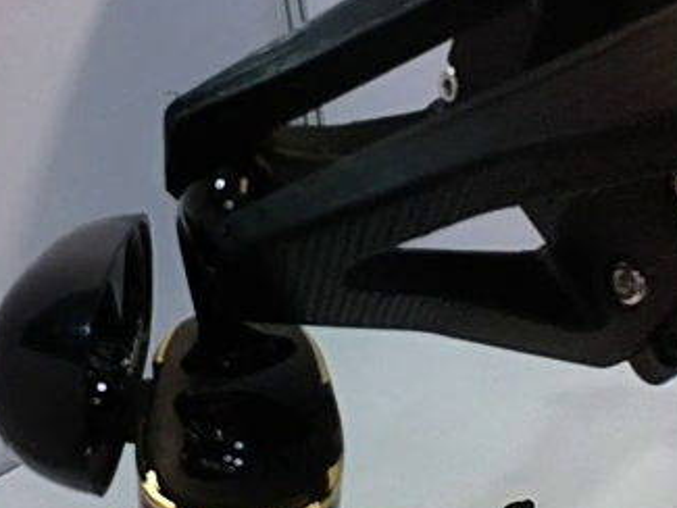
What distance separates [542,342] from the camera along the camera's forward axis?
0.361 feet

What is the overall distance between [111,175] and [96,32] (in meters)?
0.166

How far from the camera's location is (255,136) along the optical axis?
0.091 m

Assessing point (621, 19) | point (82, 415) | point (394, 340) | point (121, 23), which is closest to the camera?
point (82, 415)

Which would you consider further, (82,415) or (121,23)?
(121,23)

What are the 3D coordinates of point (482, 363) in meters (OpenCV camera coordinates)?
(0.168, 0.128, 0.813)

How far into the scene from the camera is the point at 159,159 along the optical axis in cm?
83.5

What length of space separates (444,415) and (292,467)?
671mm

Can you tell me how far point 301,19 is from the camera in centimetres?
101.5

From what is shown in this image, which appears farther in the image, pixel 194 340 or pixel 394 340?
pixel 394 340

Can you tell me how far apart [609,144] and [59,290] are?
2.57 inches

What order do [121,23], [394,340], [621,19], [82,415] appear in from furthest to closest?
[394,340]
[121,23]
[621,19]
[82,415]

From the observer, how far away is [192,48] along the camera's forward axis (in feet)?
2.833

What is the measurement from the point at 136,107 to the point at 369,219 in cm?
77.5

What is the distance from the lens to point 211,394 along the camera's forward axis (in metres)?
0.082

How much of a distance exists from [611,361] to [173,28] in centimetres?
81.9

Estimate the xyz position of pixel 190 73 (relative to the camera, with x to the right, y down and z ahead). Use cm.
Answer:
(-18.5, -22.8, 86.4)

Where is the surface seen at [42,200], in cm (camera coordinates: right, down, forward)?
(-31.1, -5.3, 70.2)

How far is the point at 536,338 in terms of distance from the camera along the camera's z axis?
0.109m

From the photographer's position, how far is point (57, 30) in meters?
0.691

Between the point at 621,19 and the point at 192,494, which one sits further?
the point at 621,19

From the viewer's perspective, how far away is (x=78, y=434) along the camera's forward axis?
71 mm
